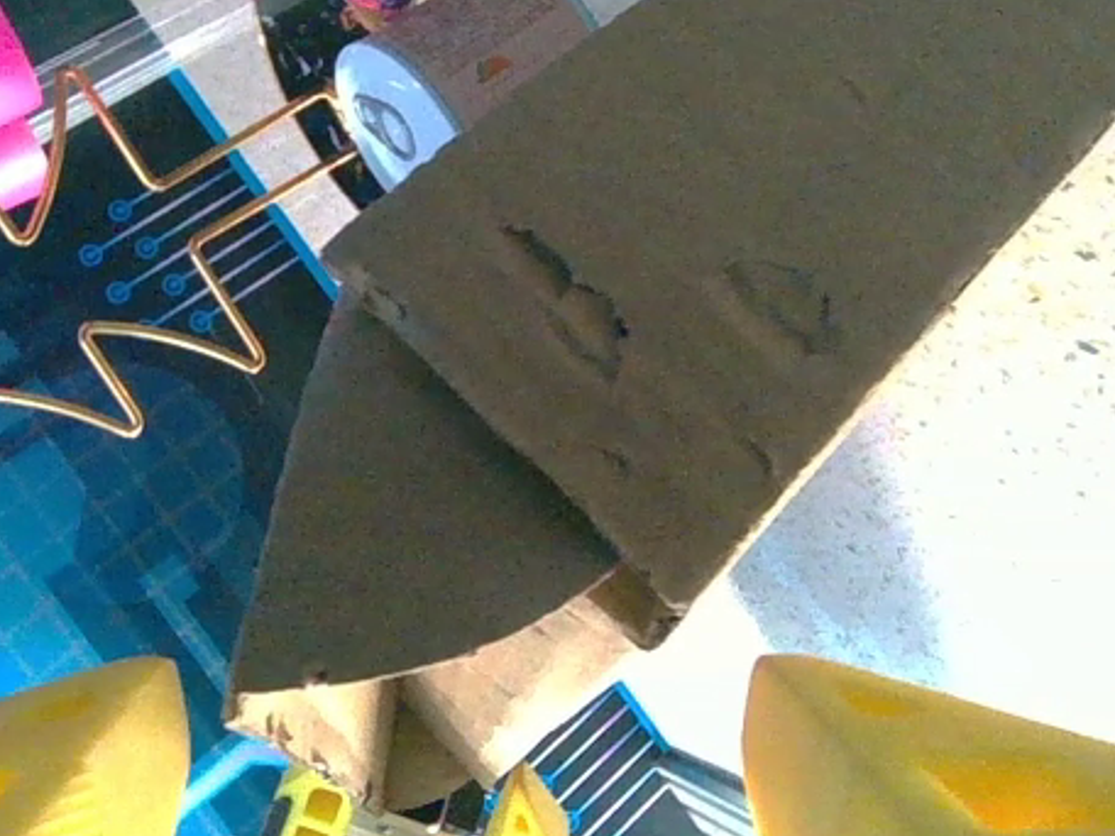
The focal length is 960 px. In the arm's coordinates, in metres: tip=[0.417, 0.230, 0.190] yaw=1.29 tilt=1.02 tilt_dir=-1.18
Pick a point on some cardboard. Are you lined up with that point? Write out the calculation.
Cardboard: at (671, 265)
Where the gripper would land if lowered vertically: (608, 584)
Gap right in the image ≈ -0.021 m, ignoring height (the point only appears right of the landing spot because of the viewpoint)
Gap up in the image ≈ 0.009 m
Image right, in the arm's axes = (cos(yaw), sin(yaw)) = (cos(1.29), sin(1.29)) = (0.277, 0.961)
Image up, in the arm's axes = (-sin(yaw), cos(yaw)) = (-0.961, 0.277)
Move = gap right · image right + gap up · image up = -0.021 · (0.277, 0.961) + 0.009 · (-0.961, 0.277) = (-0.014, -0.018) m
New position = tip + move = (0.417, 0.230) + (-0.014, -0.018) = (0.403, 0.212) m
Distance to move = √((-0.014)² + (-0.018)²) = 0.023 m
Lined up (within 0.02 m)? 0.023 ≥ 0.02, so no
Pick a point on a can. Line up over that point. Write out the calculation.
Can: at (448, 59)
Where the gripper would land if lowered vertically: (608, 584)
Gap right in the image ≈ -0.164 m
Gap up in the image ≈ -0.102 m, ignoring height (the point only appears above the landing spot because of the viewpoint)
Image right, in the arm's axes = (cos(yaw), sin(yaw)) = (cos(1.29), sin(1.29)) = (0.277, 0.961)
Image up, in the arm's axes = (-sin(yaw), cos(yaw)) = (-0.961, 0.277)
Move = gap right · image right + gap up · image up = -0.164 · (0.277, 0.961) + (-0.102) · (-0.961, 0.277) = (0.053, -0.186) m
New position = tip + move = (0.417, 0.230) + (0.053, -0.186) = (0.470, 0.044) m
Distance to move = √(0.053² + (-0.186)²) = 0.193 m
Already lined up (within 0.02 m)? 0.193 ≥ 0.02, so no
